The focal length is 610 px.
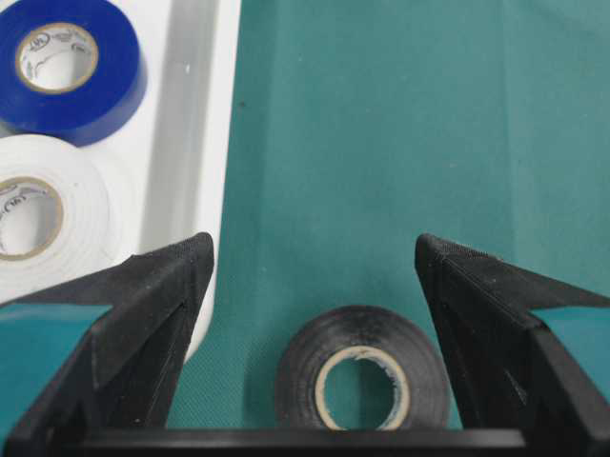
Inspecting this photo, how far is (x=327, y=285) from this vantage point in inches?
10.49

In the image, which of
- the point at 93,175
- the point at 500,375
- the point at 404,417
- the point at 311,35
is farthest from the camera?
the point at 311,35

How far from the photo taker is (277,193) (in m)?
0.279

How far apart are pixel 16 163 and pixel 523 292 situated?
0.733 feet

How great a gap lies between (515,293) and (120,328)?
7.1 cm

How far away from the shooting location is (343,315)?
24.5cm

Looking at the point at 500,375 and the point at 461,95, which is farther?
the point at 461,95

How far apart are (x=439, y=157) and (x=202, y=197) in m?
0.119

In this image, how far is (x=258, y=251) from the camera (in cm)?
27.0

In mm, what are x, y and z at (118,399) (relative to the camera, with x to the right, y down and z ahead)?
(-36, 36, 125)

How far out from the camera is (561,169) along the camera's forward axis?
28.6 centimetres

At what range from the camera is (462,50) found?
30.4cm

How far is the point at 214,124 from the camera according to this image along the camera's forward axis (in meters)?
0.242

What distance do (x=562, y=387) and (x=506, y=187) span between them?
0.212 m

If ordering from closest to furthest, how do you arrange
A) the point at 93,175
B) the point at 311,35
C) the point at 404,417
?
the point at 404,417 < the point at 93,175 < the point at 311,35

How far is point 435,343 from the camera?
0.259 meters

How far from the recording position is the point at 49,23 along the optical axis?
281 mm

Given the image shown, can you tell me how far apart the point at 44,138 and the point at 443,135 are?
0.182 m

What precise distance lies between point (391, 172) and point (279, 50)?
0.273ft

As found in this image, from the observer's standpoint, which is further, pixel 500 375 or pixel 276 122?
pixel 276 122

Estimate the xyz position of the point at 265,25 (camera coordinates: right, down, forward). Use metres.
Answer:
(-0.015, -0.100, 0.306)

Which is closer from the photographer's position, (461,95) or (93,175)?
(93,175)

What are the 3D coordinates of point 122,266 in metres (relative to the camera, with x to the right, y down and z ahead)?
(-0.038, 0.009, 0.133)
